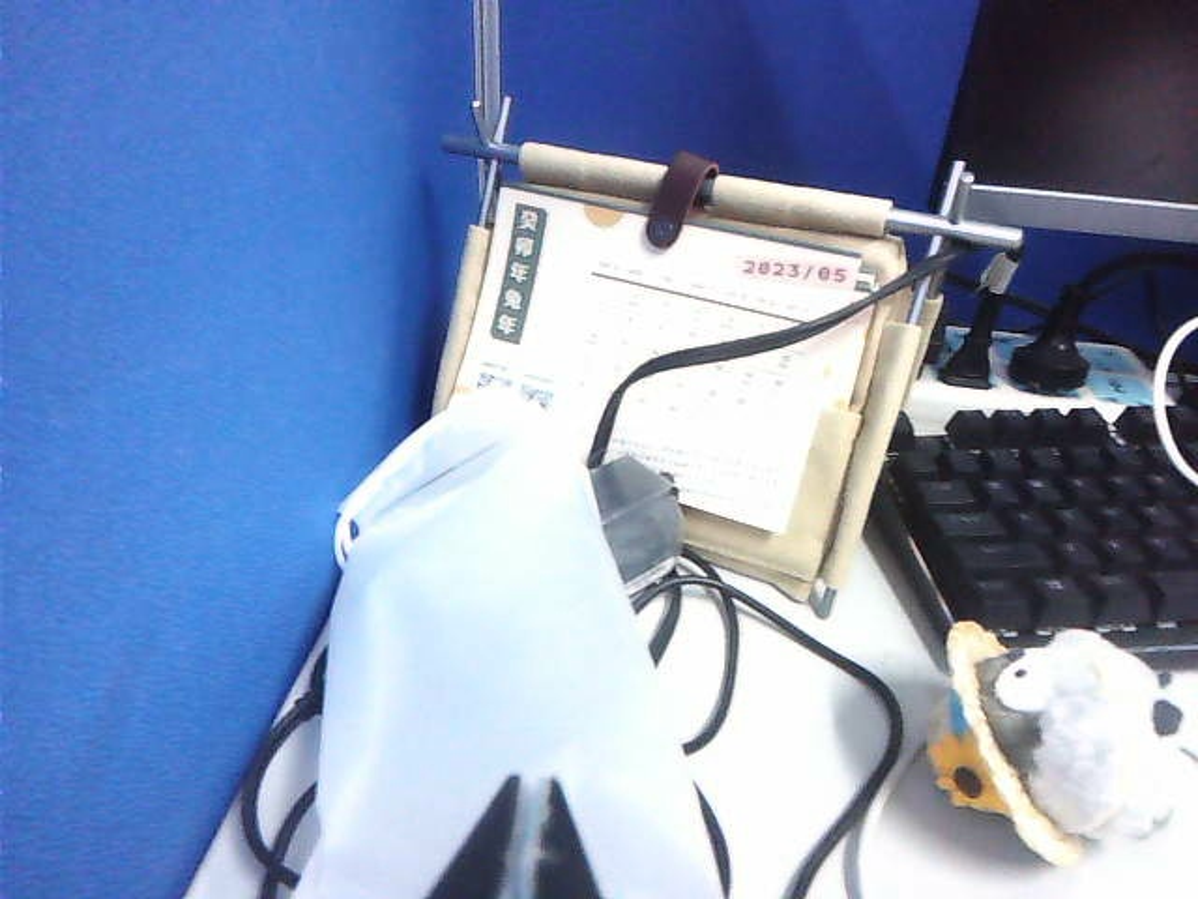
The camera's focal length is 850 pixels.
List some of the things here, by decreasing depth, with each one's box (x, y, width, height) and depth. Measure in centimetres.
- white power strip: [904, 328, 247, 107], 47.8 cm
- black power plug: [938, 288, 63, 102], 45.5 cm
- black power plug: [1009, 287, 80, 106], 44.6 cm
- black cable: [1074, 251, 124, 49], 43.9 cm
- desk calendar: [453, 187, 419, 345], 36.7 cm
- white cable: [1151, 317, 47, 170], 35.7 cm
- computer monitor: [938, 0, 260, 243], 35.3 cm
- black keyboard: [874, 406, 324, 259], 34.9 cm
- black cable: [650, 588, 31, 77], 33.2 cm
- black cable: [633, 575, 106, 180], 30.2 cm
- black cable: [240, 650, 88, 238], 29.2 cm
- white cable: [842, 740, 85, 159], 26.6 cm
- black cable: [694, 785, 38, 112], 26.2 cm
- white drawstring bag: [296, 391, 425, 508], 26.1 cm
- cow plush toy: [928, 622, 266, 243], 23.6 cm

